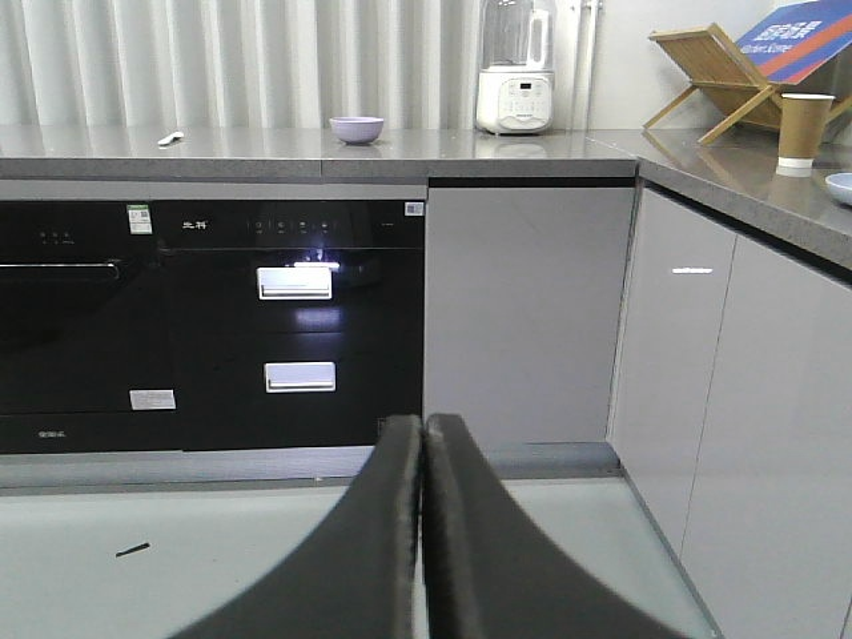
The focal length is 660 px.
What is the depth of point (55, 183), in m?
1.38
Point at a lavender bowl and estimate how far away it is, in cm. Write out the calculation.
Pixel: (353, 129)
Edge pixels: (333, 130), (380, 130)
Apparent size = 380 - 333 = 47 px
Physical size ≈ 11.1 cm
Depth = focal length × physical size / apparent size = 660 × 11.1 / 47 = 155.9 cm
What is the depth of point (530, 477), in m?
1.72
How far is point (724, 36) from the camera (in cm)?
149.6
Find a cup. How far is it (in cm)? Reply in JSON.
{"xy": [806, 109], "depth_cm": 122.5}
